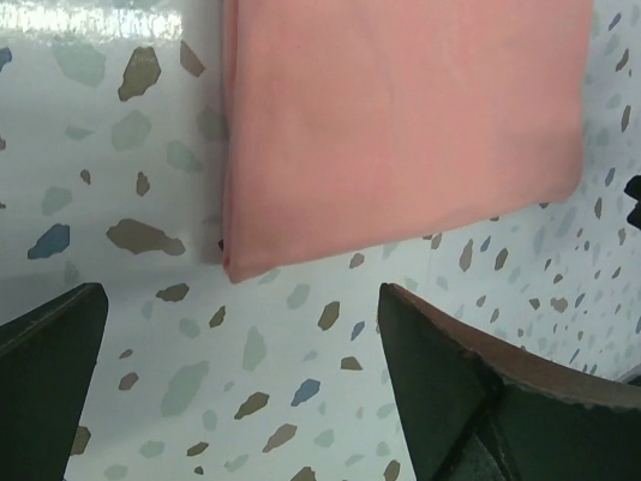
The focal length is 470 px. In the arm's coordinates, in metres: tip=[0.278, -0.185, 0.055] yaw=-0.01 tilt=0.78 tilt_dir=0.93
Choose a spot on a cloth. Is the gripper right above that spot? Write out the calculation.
Cloth: pixel (406, 60)
Spot straight below the gripper: (186, 252)
Error right in the image ≈ 0.097 m
Error up in the image ≈ 0.077 m
Image right, in the arm's axes = (cos(yaw), sin(yaw)) = (cos(-0.01), sin(-0.01)) = (1.000, -0.010)
Image up, in the arm's axes = (-sin(yaw), cos(yaw)) = (0.010, 1.000)
Move = error right × image right + error up × image up = 0.097 × (1.000, -0.010) + 0.077 × (0.010, 1.000) = (0.098, 0.076) m
New position = tip + move = (0.278, -0.185) + (0.098, 0.076) = (0.376, -0.109) m
Distance to move = √(0.098² + 0.076²) = 0.124 m
Lined up (within 0.02 m)? 0.124 ≥ 0.02, so no
